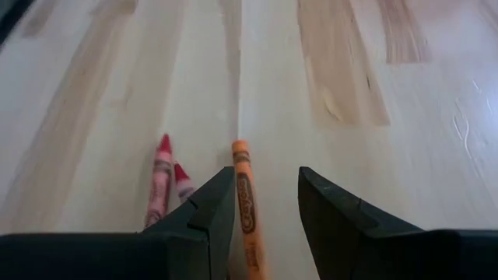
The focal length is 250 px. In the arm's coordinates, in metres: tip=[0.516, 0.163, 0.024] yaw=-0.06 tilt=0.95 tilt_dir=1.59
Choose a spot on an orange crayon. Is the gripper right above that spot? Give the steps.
Orange crayon: pixel (246, 194)
Spot straight below the gripper: (271, 197)
Error right in the picture ≈ -0.012 m
Error up in the picture ≈ 0.000 m
Picture right, in the arm's axes = (cos(yaw), sin(yaw)) = (cos(-0.06), sin(-0.06)) = (0.998, -0.060)
Picture up, in the arm's axes = (-sin(yaw), cos(yaw)) = (0.060, 0.998)
Move = error right × picture right + error up × picture up = -0.012 × (0.998, -0.060) + 0.000 × (0.060, 0.998) = (-0.012, 0.001) m
New position = tip + move = (0.516, 0.163) + (-0.012, 0.001) = (0.504, 0.164) m
Distance to move = √((-0.012)² + 0.001²) = 0.012 m
Lined up (within 0.02 m)? 0.012 < 0.02, so yes
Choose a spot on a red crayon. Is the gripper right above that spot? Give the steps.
Red crayon: pixel (163, 160)
Spot straight below the gripper: (271, 197)
Error right in the picture ≈ -0.055 m
Error up in the picture ≈ 0.018 m
Picture right, in the arm's axes = (cos(yaw), sin(yaw)) = (cos(-0.06), sin(-0.06)) = (0.998, -0.060)
Picture up, in the arm's axes = (-sin(yaw), cos(yaw)) = (0.060, 0.998)
Move = error right × picture right + error up × picture up = -0.055 × (0.998, -0.060) + 0.018 × (0.060, 0.998) = (-0.054, 0.021) m
New position = tip + move = (0.516, 0.163) + (-0.054, 0.021) = (0.462, 0.184) m
Distance to move = √((-0.054)² + 0.021²) = 0.058 m
Lined up (within 0.02 m)? 0.058 ≥ 0.02, so no
